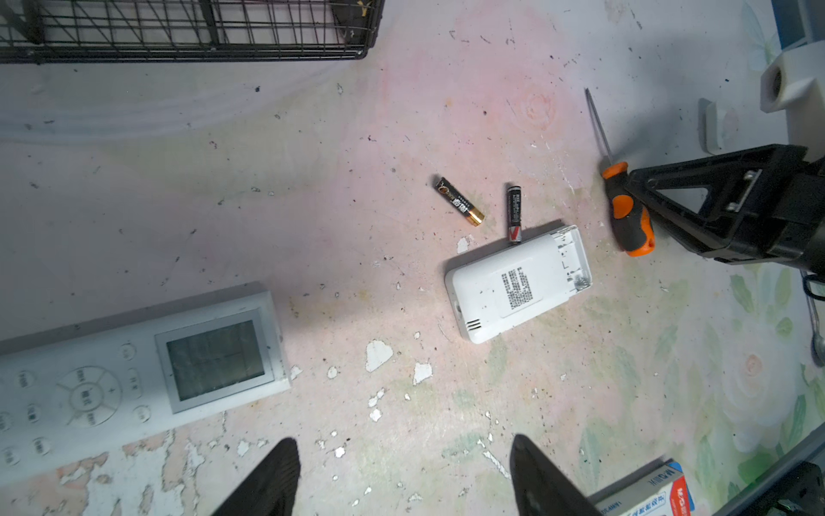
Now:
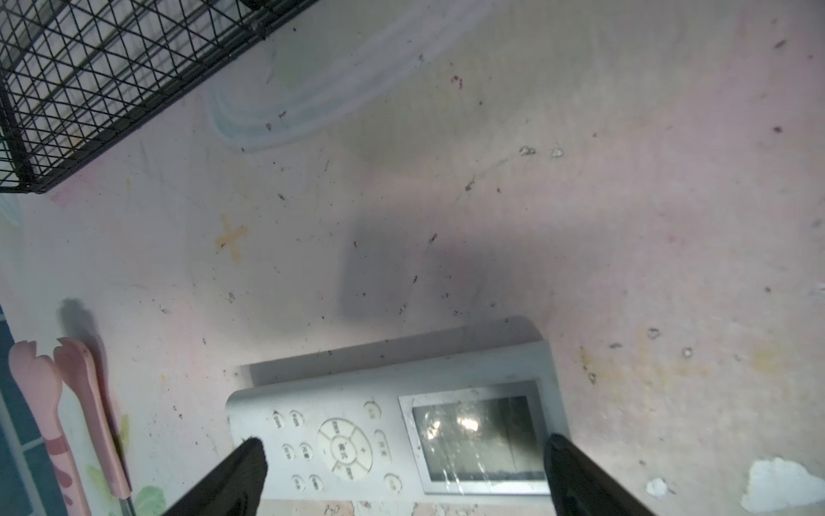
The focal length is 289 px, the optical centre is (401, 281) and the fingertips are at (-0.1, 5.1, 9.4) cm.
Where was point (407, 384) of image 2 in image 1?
[164, 327]
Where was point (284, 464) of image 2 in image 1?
out of view
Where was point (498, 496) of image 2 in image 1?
[235, 395]
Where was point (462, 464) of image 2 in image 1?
[207, 380]
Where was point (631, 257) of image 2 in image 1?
[309, 248]
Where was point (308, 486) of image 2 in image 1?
[27, 454]
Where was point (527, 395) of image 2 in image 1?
[253, 319]
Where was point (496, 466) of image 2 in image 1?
[233, 375]
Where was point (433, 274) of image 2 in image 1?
[193, 256]
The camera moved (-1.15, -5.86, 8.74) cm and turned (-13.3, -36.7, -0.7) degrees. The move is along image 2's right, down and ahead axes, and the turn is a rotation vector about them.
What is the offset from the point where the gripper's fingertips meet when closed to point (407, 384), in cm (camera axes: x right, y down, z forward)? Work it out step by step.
In image 1: (164, 327)
Lens distortion: small
With the camera's turn undone = (164, 327) rotated by (13.3, 36.7, 0.7) degrees = (389, 253)
Shift in y = 253 - 384 = -131 px
Pixels from centre = 253 - 281 = -28 px
Depth = (focal length × move down - pixels from centre × move ahead) / shift = (289 × (-5.86) - (-28) × 8.74) / (-131) = (-1693.54 - (-244.72)) / (-131) = -1448.82 / (-131) = 11.1 cm
Right of the camera ≈ 0.2 cm
Down from the camera ≈ 3.7 cm
Offset = (right, down, depth) - fingertips = (0.2, 3.7, 11.1) - (-0.1, 5.1, 9.4) = (0.3, -1.4, 1.7) cm
If I closed now, would that point be between the fingertips? no
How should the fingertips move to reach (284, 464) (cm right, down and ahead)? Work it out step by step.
In image 1: out of view, so can't triangulate
Estimated depth ≈ 14.0 cm
Right of the camera ≈ -5.7 cm
Down from the camera ≈ 8.2 cm
Offset = (right, down, depth) - fingertips = (-5.7, 8.2, 14.0) - (-0.1, 5.1, 9.4) = (-5.6, 3.1, 4.6) cm
If I closed now, would that point be between the fingertips? no
